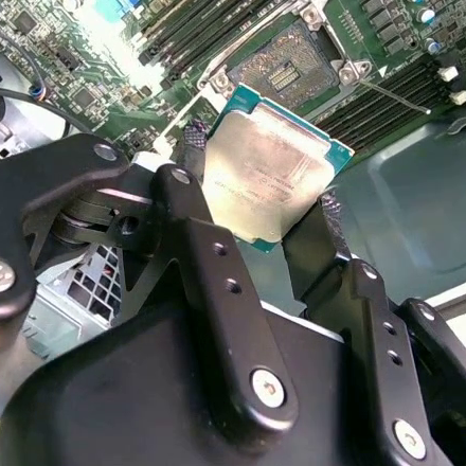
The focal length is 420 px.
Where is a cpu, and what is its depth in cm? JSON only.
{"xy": [275, 164], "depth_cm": 13.9}
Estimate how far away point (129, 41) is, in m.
0.276
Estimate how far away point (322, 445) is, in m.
0.067
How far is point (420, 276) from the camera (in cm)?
21.9
